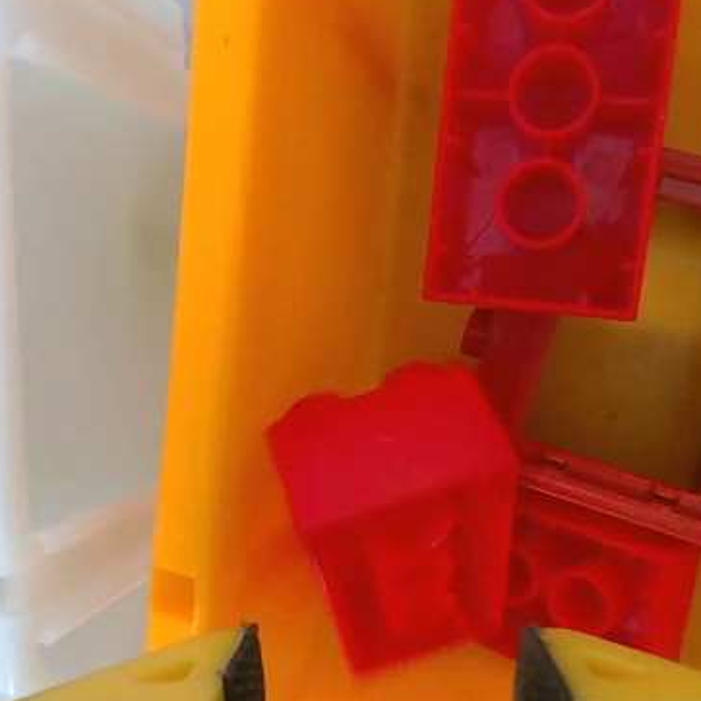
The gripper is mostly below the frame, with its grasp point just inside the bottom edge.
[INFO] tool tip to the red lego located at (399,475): 3.1 cm.
